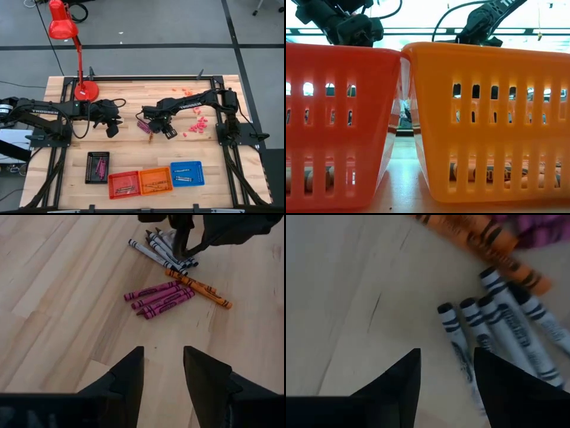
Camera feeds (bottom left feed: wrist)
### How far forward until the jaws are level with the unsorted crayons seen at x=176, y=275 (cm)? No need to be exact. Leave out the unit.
20

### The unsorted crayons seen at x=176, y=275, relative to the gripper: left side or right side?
right

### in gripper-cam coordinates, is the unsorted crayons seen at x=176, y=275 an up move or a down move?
up

